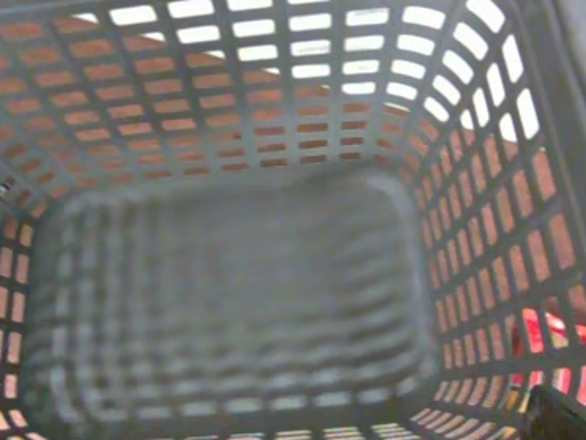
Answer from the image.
the basket near x=215, y=194 left-right offset from the fingertips (meters)	left by 0.048
jaw tips to the basket near x=215, y=194 forward along the gripper's axis (meters)	0.392
